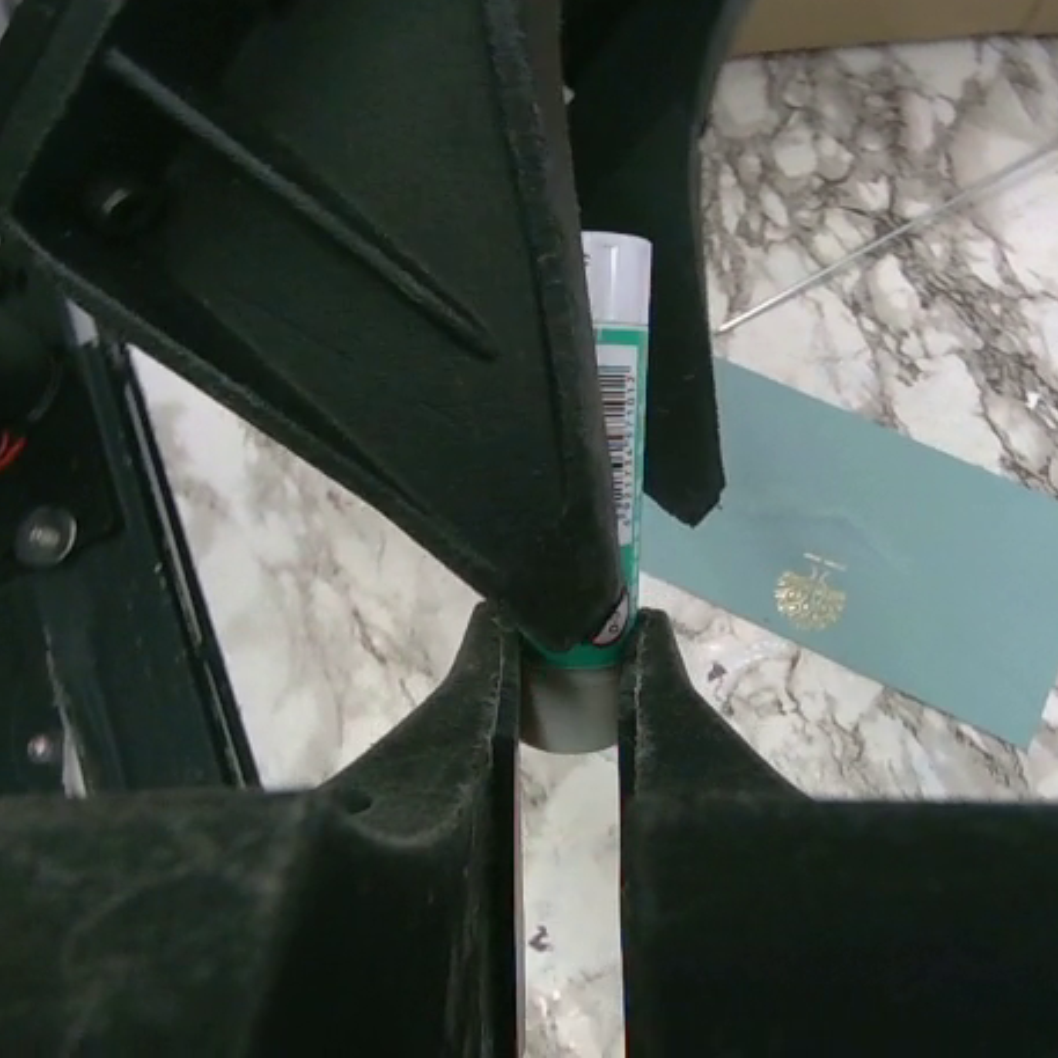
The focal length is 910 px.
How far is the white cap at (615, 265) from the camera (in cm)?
12.4
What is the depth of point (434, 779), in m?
0.080
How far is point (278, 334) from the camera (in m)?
0.106
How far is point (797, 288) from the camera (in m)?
0.451
